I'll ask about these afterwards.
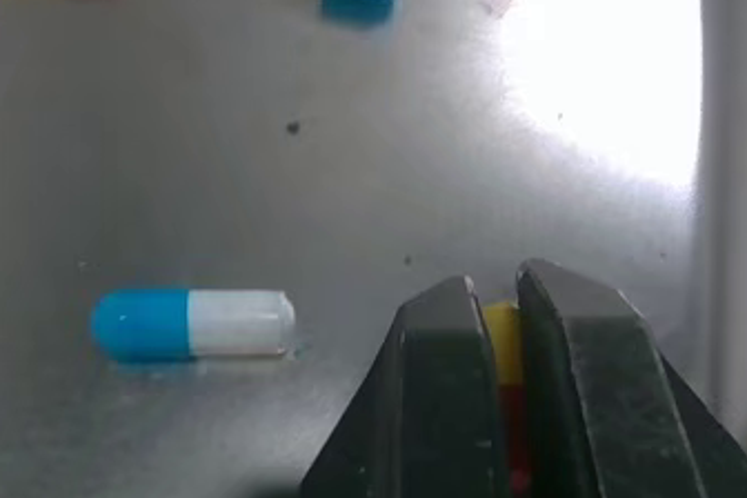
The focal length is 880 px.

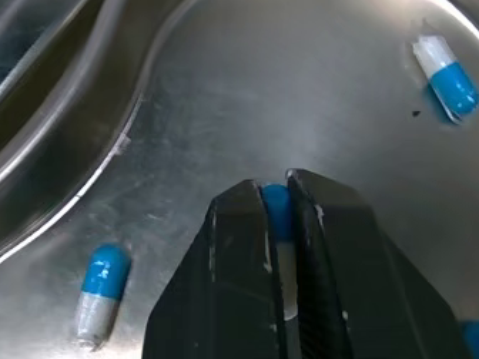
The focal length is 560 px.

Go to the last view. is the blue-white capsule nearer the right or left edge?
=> right
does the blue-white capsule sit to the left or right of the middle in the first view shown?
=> left
